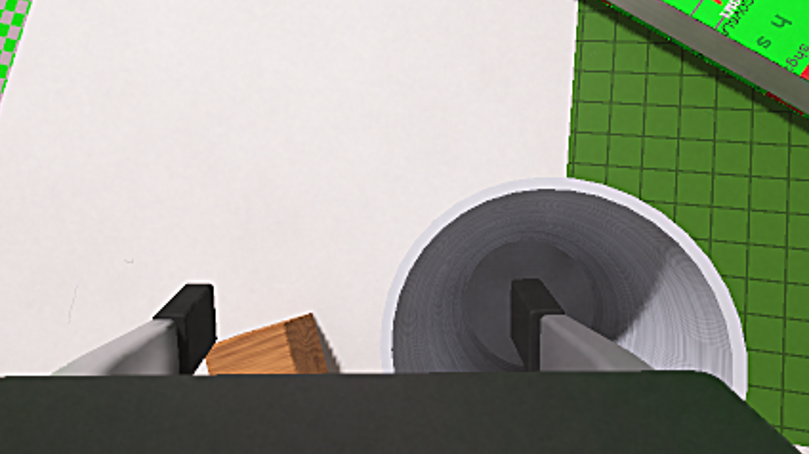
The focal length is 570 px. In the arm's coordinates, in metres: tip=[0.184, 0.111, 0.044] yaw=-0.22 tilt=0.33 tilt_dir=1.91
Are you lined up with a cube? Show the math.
Cube: at (271, 350)
Going straight down, the gripper lands at: (412, 284)
Error right in the picture ≈ -0.052 m
Error up in the picture ≈ -0.024 m
Picture right, in the arm's axes = (cos(yaw), sin(yaw)) = (cos(-0.22), sin(-0.22)) = (0.976, -0.218)
Picture up, in the arm's axes = (-sin(yaw), cos(yaw)) = (0.218, 0.976)
Move = error right · picture right + error up · picture up = -0.052 · (0.976, -0.218) + (-0.024) · (0.218, 0.976) = (-0.056, -0.012) m
Target = tip + move = (0.184, 0.111) + (-0.056, -0.012) = (0.128, 0.099) m
Length of the move = √((-0.056)² + (-0.012)²) = 0.057 m
Lined up (within 0.02 m)? 0.057 ≥ 0.02, so no
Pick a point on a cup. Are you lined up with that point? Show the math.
Cup: at (596, 283)
Going straight down, the gripper lands at: (412, 284)
Error right in the picture ≈ 0.077 m
Error up in the picture ≈ 0.002 m
Picture right, in the arm's axes = (cos(yaw), sin(yaw)) = (cos(-0.22), sin(-0.22)) = (0.976, -0.218)
Picture up, in the arm's axes = (-sin(yaw), cos(yaw)) = (0.218, 0.976)
Move = error right · picture right + error up · picture up = 0.077 · (0.976, -0.218) + 0.002 · (0.218, 0.976) = (0.076, -0.015) m
Target = tip + move = (0.184, 0.111) + (0.076, -0.015) = (0.260, 0.096) m
Length of the move = √(0.076² + (-0.015)²) = 0.077 m
Lined up (within 0.02 m)? 0.077 ≥ 0.02, so no
